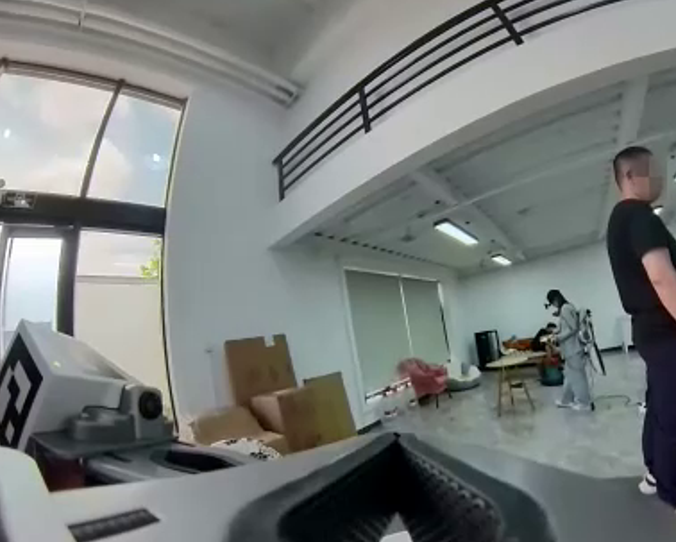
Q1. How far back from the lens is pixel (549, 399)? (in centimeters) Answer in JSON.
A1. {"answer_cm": 264.5}

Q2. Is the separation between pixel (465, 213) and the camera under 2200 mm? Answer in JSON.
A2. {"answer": false}

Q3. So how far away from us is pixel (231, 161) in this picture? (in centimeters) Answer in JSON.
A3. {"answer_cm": 314.6}

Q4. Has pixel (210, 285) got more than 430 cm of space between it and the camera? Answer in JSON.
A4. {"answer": false}

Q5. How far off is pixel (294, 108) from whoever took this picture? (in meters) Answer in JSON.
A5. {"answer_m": 3.515}

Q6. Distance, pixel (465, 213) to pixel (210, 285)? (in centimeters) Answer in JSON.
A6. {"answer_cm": 306.5}

